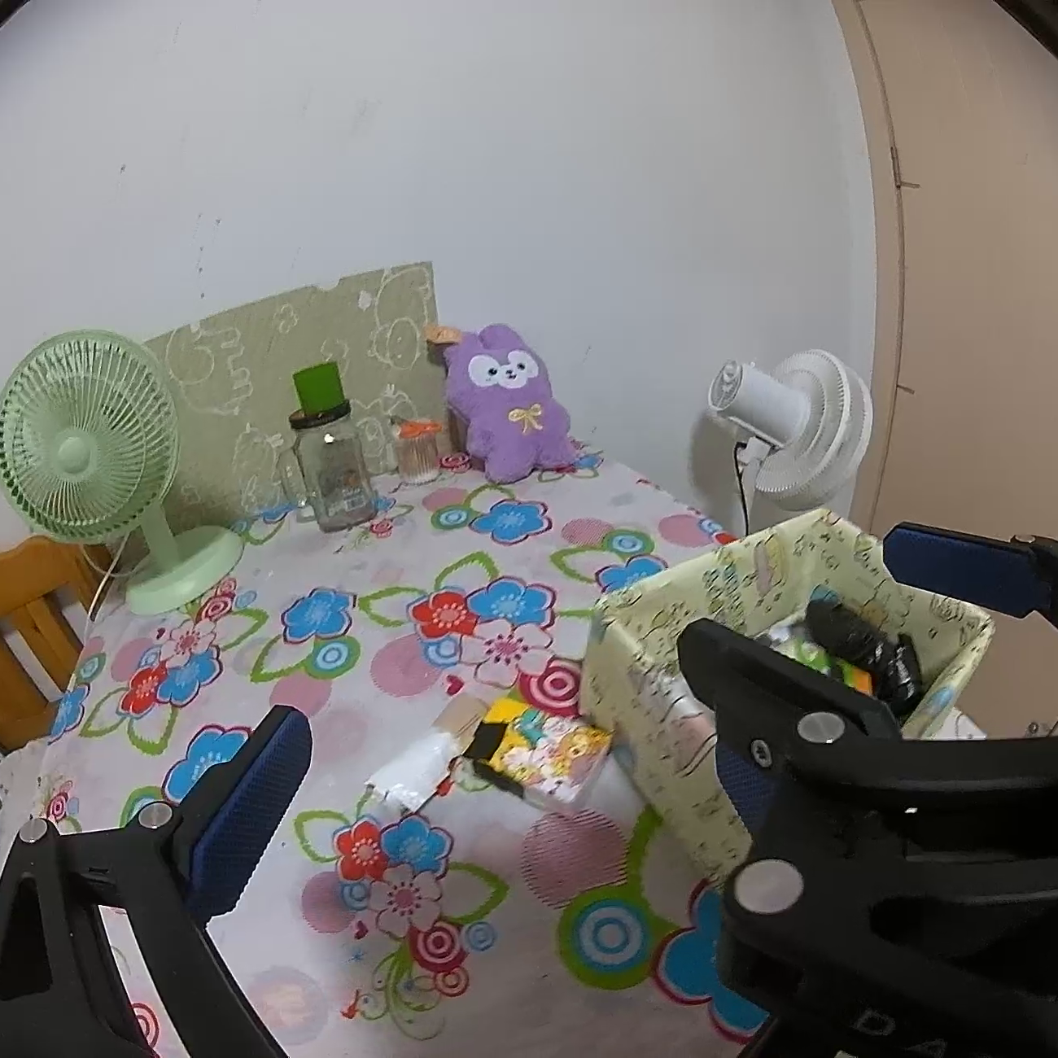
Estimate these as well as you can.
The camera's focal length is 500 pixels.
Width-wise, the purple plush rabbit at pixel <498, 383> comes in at 11.7 cm.
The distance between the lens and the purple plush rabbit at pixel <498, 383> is 58.2 cm.
